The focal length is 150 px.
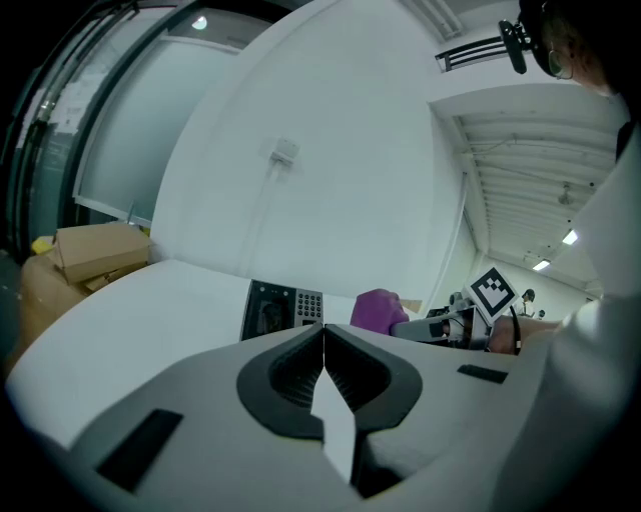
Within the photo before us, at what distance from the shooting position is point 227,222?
1.600 ft

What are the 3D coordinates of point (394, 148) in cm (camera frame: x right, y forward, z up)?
(43.5, 72.7, 63.4)

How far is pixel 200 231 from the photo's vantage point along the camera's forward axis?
448 mm

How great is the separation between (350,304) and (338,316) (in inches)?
6.29

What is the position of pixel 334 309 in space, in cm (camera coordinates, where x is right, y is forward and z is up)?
(4.9, 51.9, -19.2)

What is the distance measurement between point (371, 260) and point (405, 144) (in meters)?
0.785

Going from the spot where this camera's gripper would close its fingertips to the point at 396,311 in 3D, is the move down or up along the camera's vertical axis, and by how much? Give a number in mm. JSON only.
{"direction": "down", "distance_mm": 37}

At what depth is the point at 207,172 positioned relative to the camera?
1.334ft

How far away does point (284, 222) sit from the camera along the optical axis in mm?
585

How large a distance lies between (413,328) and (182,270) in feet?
1.942

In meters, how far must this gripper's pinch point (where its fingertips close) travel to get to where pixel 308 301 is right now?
0.204

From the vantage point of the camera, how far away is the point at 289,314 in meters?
0.275

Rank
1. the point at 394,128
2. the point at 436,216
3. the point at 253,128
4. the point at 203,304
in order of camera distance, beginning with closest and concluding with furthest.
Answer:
the point at 203,304 < the point at 253,128 < the point at 394,128 < the point at 436,216

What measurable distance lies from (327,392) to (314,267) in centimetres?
53.1

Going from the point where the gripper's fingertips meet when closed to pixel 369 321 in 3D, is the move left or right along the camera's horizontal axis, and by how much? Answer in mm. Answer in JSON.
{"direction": "right", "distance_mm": 69}

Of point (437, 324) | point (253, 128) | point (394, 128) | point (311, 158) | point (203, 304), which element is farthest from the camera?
point (394, 128)

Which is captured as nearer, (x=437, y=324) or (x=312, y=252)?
(x=437, y=324)

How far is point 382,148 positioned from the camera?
0.690m

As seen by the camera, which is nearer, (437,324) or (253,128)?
(437,324)

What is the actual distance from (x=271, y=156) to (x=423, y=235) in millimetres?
1205

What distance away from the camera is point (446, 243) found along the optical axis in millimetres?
1437

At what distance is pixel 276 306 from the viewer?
27.1 cm

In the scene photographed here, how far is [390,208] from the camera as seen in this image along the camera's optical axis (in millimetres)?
824

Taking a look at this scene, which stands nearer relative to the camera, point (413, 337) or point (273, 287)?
point (413, 337)

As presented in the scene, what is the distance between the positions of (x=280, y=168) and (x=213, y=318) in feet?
1.761

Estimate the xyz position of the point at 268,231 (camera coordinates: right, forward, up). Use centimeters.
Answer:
(-20.0, 56.7, 9.5)

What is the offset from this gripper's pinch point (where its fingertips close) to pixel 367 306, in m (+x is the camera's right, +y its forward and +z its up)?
(0.067, 0.121, -0.029)
